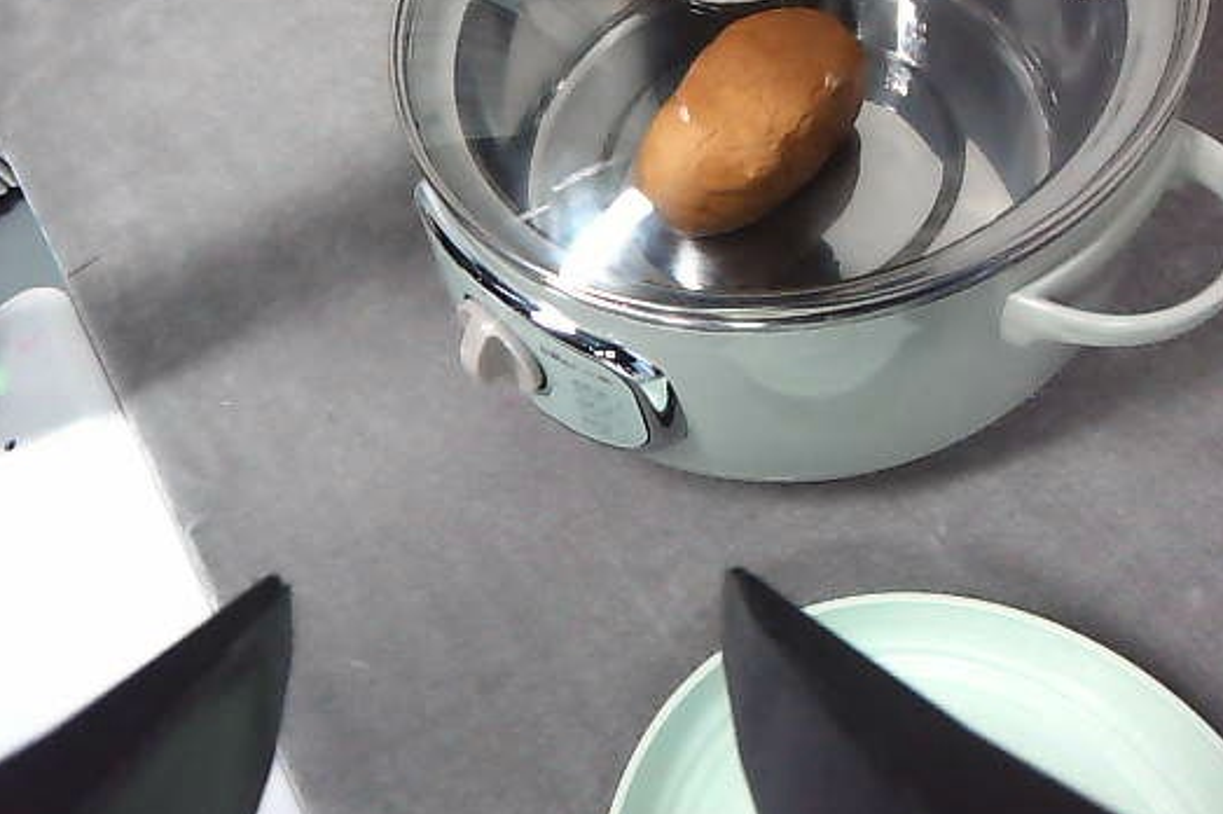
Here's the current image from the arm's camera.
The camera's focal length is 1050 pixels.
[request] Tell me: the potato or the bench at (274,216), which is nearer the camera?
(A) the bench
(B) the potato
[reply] B
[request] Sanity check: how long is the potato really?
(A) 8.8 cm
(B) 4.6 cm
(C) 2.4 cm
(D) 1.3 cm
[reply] A
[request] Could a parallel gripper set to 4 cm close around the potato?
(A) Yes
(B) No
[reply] B
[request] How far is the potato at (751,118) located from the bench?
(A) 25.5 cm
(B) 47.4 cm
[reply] A
